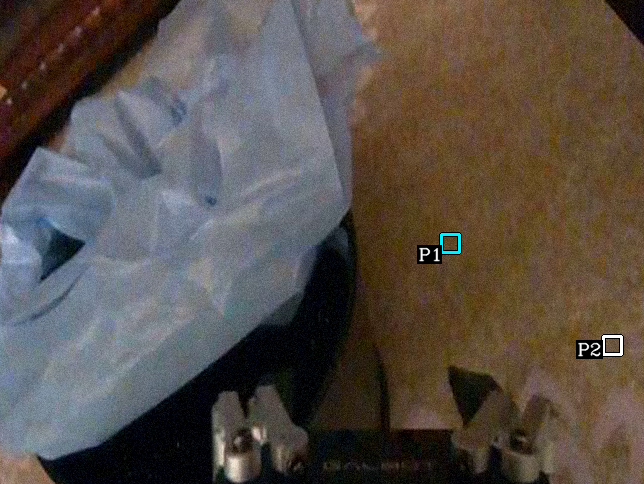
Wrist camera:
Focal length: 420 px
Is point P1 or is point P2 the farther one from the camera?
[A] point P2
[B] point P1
[B] point P1
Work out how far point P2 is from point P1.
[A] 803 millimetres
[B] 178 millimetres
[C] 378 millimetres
[B] 178 millimetres
